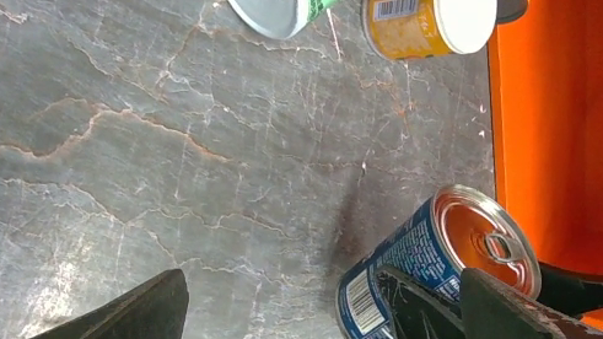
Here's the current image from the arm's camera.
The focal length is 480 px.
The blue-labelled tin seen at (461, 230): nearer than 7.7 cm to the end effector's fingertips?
No
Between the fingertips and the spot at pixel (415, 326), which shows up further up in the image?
The fingertips
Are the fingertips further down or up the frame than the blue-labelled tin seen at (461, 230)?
Down
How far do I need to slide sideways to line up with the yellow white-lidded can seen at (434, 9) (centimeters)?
right: 7.3
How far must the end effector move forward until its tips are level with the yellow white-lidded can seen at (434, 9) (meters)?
0.219
